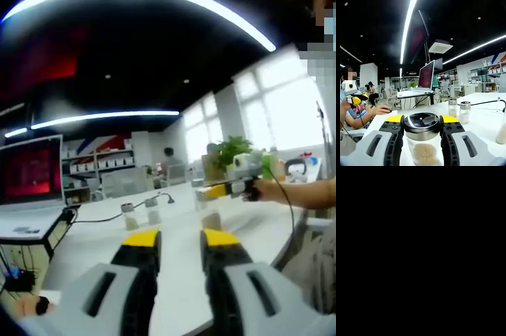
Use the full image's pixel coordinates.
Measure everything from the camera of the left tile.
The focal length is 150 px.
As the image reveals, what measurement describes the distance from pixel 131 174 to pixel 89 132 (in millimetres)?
4236

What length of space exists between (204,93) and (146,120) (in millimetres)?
2298

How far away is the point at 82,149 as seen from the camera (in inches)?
185.12

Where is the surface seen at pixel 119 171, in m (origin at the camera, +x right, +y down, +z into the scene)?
(-0.600, 0.048, 1.735)

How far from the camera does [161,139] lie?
18.928 ft

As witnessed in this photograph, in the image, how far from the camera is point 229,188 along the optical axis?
12.40 inches

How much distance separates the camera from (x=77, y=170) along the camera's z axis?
174.85 inches

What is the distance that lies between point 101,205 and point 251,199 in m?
0.955

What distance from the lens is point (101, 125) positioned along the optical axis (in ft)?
15.481

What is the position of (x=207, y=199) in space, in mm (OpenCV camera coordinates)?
(93, 74, 333)

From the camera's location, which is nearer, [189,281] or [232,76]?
[189,281]

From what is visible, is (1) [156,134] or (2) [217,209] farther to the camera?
(1) [156,134]

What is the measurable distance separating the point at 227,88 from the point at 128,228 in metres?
3.424

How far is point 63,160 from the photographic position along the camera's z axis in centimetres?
419.7

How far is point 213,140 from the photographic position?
11.738 ft

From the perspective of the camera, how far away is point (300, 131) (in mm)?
1575

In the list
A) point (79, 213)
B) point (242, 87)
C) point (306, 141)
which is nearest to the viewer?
point (79, 213)
